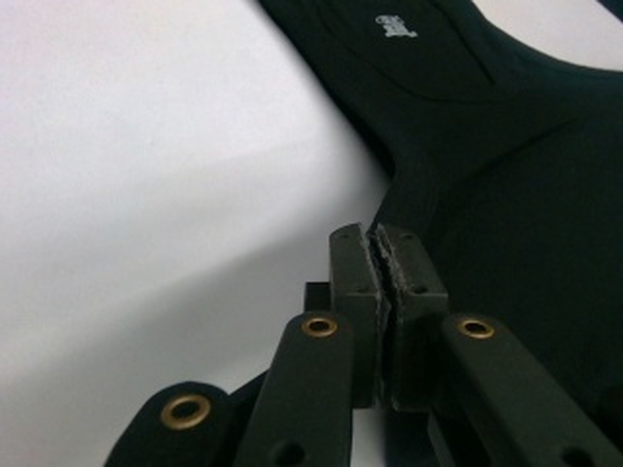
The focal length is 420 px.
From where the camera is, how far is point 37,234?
0.474ft

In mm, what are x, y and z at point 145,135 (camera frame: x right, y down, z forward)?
(-69, -41, 180)

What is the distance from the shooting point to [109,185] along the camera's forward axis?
0.162m

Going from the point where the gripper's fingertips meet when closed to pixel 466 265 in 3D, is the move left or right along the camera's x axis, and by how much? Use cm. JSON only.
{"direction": "right", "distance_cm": 5.5}

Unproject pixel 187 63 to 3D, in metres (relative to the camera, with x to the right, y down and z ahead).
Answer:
(-0.061, -0.084, 0.211)

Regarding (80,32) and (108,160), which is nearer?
(108,160)

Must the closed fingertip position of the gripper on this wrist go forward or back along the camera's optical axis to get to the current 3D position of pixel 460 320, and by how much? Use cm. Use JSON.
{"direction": "back", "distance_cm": 4.0}

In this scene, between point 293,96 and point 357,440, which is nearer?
point 357,440

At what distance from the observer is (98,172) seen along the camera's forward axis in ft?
0.537

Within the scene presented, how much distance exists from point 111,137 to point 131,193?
0.029 m

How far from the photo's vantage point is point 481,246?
19.6 cm

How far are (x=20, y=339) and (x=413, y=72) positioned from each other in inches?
9.60

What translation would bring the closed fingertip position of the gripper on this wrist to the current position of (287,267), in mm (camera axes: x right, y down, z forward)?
(-25, 6, 54)

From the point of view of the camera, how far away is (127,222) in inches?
6.15

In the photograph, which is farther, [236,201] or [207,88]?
[207,88]

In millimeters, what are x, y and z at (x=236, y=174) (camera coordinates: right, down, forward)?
(-32, -26, 184)

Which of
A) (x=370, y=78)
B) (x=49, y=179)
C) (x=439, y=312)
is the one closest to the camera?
(x=439, y=312)

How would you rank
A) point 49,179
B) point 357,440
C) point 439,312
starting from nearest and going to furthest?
point 439,312
point 357,440
point 49,179

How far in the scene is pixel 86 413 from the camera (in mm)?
122

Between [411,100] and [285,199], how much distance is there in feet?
0.383

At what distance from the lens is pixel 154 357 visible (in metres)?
0.135

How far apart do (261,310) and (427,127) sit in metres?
0.146

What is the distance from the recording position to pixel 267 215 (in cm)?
17.7

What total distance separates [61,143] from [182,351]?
0.094 meters

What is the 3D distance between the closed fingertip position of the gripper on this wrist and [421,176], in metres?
0.100

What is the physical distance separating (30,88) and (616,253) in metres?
0.303

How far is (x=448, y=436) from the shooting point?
6.9cm
